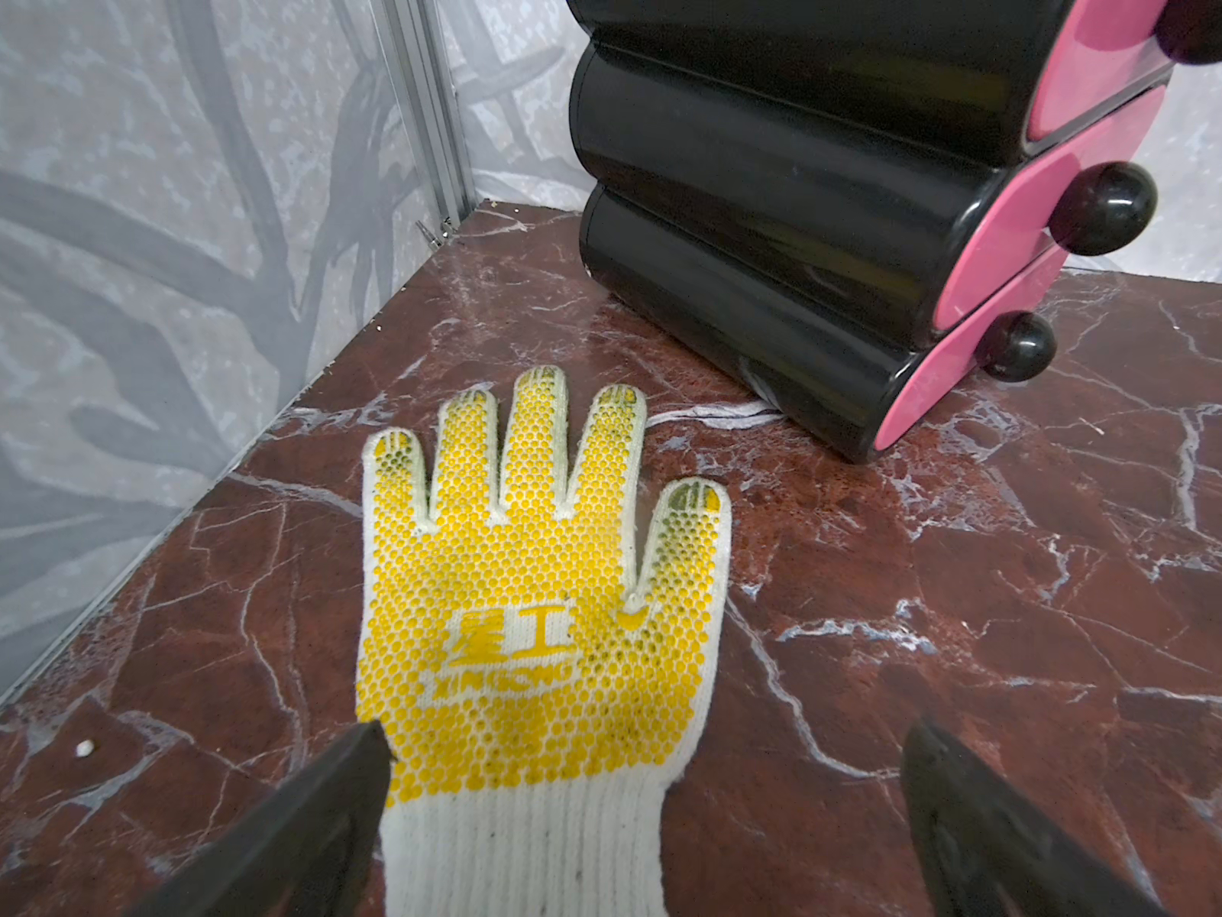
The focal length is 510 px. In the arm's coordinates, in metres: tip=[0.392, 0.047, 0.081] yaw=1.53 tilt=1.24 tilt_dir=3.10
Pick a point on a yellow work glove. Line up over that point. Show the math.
Yellow work glove: at (535, 679)
Where the gripper would land: (640, 828)
Error right in the image ≈ -0.035 m
Error up in the image ≈ 0.038 m
Image right, in the arm's axes = (cos(yaw), sin(yaw)) = (cos(1.53), sin(1.53)) = (0.041, 0.999)
Image up, in the arm's axes = (-sin(yaw), cos(yaw)) = (-0.999, 0.041)
Move = error right × image right + error up × image up = -0.035 × (0.041, 0.999) + 0.038 × (-0.999, 0.041) = (-0.039, -0.033) m
New position = tip + move = (0.392, 0.047) + (-0.039, -0.033) = (0.353, 0.014) m
Length of the move = √((-0.039)² + (-0.033)²) = 0.051 m
Lined up before moving (within 0.02 m)? 0.051 ≥ 0.02, so no
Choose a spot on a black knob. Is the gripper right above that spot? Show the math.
Black knob: at (1110, 199)
Where the gripper would land: (640, 828)
Error right in the image ≈ 0.168 m
Error up in the image ≈ 0.158 m
Image right, in the arm's axes = (cos(yaw), sin(yaw)) = (cos(1.53), sin(1.53)) = (0.041, 0.999)
Image up, in the arm's axes = (-sin(yaw), cos(yaw)) = (-0.999, 0.041)
Move = error right × image right + error up × image up = 0.168 × (0.041, 0.999) + 0.158 × (-0.999, 0.041) = (-0.151, 0.174) m
New position = tip + move = (0.392, 0.047) + (-0.151, 0.174) = (0.241, 0.221) m
Length of the move = √((-0.151)² + 0.174²) = 0.230 m
Lined up (within 0.02 m)? 0.230 ≥ 0.02, so no
